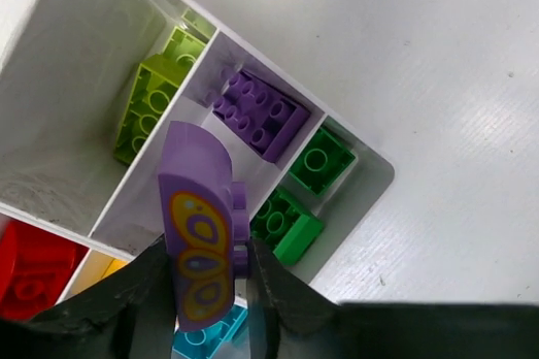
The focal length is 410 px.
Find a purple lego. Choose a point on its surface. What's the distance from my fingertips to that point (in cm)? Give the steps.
Where the fingertips would meet: pixel (212, 244), depth ≈ 14.9 cm
Purple lego: pixel (199, 227), depth ≈ 11.8 cm
Ahead = object depth - fingertip depth = 11.8 - 14.9 = -3.1 cm
Right of the fingertips ≈ -0.3 cm
Down from the fingertips ≈ -0.8 cm
Distance = sqrt(ahead^2 + right^2 + down^2) = sqrt((-3.1)^2 + (-0.3)^2 + (-0.8)^2) = 3.2 cm
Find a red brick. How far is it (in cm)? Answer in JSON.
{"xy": [28, 268], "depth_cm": 19.2}
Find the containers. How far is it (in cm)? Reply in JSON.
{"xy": [55, 83], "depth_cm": 15.8}
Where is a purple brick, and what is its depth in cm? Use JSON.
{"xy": [260, 113], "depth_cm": 21.4}
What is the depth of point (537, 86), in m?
0.23
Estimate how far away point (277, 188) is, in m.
0.24
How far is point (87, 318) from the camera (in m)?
0.07
